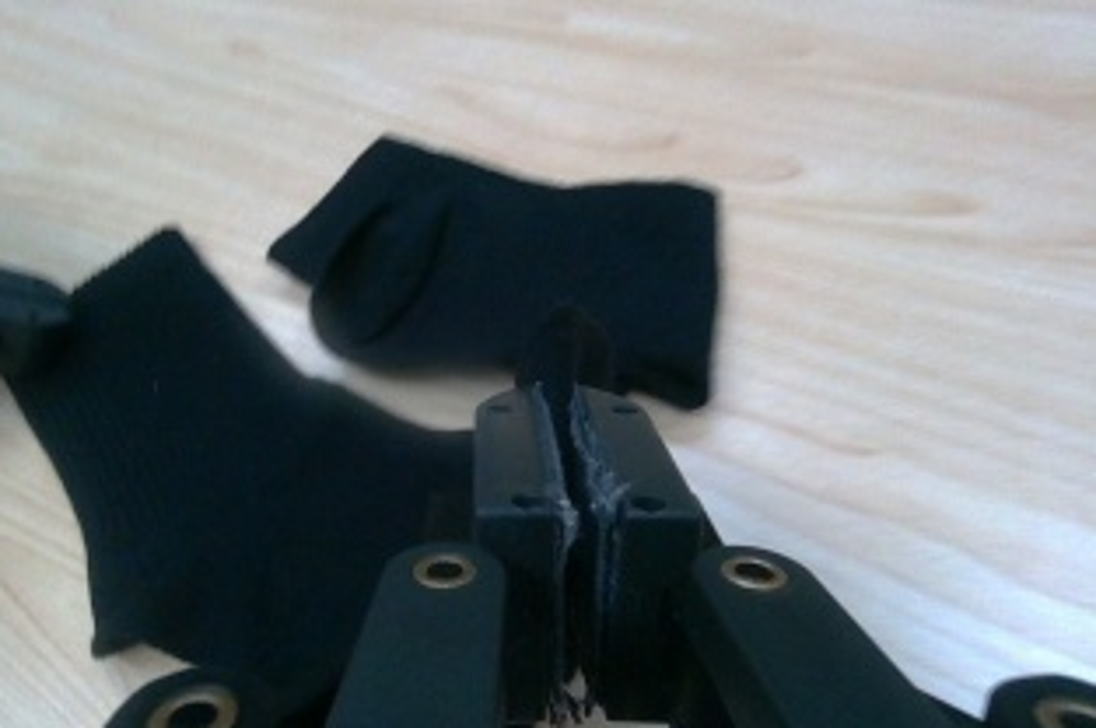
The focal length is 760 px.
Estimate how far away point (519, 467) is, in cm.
8.9
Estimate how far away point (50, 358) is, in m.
0.243
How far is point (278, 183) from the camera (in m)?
0.283
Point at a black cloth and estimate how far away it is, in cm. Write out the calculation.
Pixel: (446, 250)
Edge pixels: (279, 239), (717, 294)
Size in pixels = √((717 − 279)² + (294 − 239)²) = 441 px
Physical size ≈ 14.2 cm
Depth = focal length × physical size / size in pixels = 760 × 14.2 / 441 = 24.5 cm
